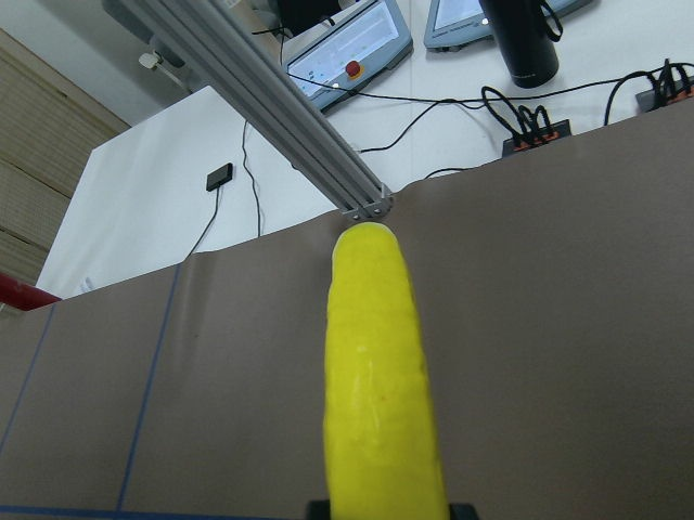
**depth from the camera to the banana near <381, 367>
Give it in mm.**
approx. 147 mm

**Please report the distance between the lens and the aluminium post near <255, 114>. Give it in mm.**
approx. 523 mm

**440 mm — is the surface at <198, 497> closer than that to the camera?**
no

